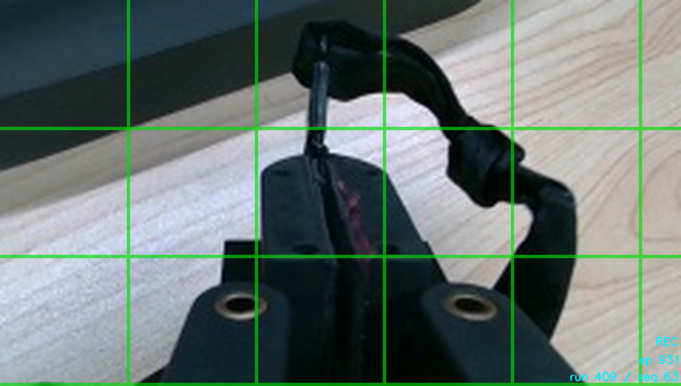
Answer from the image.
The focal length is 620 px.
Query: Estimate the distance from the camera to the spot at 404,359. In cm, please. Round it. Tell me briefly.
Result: The camera is 8 cm from the spot at 404,359.
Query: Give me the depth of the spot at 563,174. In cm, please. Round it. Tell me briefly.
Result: Estimated at 20 cm.
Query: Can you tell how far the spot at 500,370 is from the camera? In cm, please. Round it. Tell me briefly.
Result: Roughly 6 cm.
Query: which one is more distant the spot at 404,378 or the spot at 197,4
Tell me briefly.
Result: The spot at 197,4 lies farther out.
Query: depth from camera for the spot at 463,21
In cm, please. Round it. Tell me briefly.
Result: About 22 cm from the camera.
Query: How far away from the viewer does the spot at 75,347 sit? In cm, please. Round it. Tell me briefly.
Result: 14 cm, roughly.
